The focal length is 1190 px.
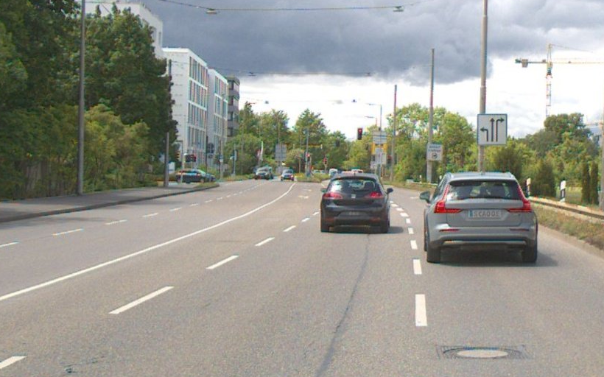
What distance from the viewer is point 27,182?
56039mm

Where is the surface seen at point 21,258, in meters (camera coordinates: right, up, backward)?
(-4.84, -1.16, -21.18)

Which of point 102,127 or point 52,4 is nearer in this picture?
point 52,4

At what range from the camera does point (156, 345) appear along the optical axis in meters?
10.5

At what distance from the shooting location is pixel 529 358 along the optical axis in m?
9.71

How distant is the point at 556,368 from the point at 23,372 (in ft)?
13.4

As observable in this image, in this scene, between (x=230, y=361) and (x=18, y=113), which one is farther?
(x=18, y=113)

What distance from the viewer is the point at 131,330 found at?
37.9 feet

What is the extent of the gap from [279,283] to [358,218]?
515 inches

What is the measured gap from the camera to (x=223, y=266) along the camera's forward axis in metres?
18.9

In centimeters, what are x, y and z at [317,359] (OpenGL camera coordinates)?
(13, -133, -972)

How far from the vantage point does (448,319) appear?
12.2m

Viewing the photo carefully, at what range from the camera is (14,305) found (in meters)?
13.6

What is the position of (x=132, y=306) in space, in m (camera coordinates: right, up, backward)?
(-1.87, -1.24, -13.42)

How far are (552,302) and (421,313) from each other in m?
1.82

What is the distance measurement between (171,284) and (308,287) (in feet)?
6.12

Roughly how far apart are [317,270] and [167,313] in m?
5.63

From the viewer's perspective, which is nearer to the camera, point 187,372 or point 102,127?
point 187,372

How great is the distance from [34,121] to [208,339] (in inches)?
1688

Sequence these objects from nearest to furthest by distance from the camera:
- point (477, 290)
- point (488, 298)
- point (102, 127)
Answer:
point (488, 298), point (477, 290), point (102, 127)

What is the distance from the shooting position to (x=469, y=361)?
9429 mm

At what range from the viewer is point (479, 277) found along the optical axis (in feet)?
55.3

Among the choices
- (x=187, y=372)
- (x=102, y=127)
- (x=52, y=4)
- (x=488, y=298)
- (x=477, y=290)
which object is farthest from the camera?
(x=102, y=127)
